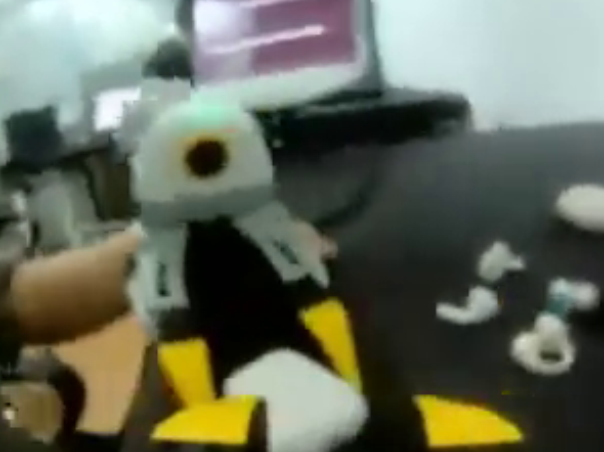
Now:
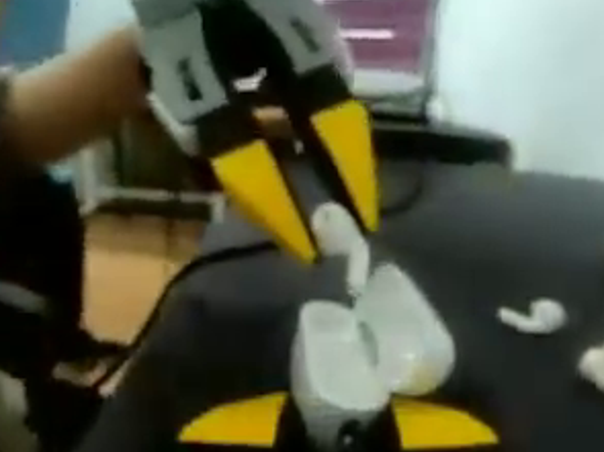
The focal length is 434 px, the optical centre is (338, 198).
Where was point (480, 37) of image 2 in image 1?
[416, 4]
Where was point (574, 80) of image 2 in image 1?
[514, 33]
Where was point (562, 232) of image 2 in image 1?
[508, 202]
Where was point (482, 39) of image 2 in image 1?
[419, 6]
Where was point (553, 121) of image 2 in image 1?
[501, 76]
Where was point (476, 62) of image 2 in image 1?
[417, 29]
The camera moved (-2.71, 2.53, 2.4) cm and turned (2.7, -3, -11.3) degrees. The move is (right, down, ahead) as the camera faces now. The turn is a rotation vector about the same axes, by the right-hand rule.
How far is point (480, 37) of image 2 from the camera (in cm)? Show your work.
Same point in image 1: (416, 4)
Lens distortion: too large to triangulate
Estimated depth ≈ 155.7 cm
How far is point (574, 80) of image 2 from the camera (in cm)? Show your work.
Same point in image 1: (514, 33)
Lens distortion: too large to triangulate
Estimated depth ≈ 95.4 cm
